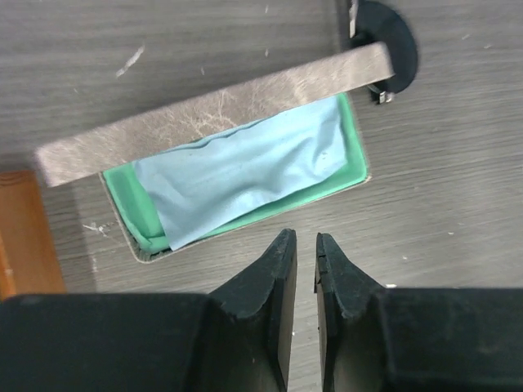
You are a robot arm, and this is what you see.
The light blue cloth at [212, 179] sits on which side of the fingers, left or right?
left

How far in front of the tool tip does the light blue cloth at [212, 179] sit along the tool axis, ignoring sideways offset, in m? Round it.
0.07 m

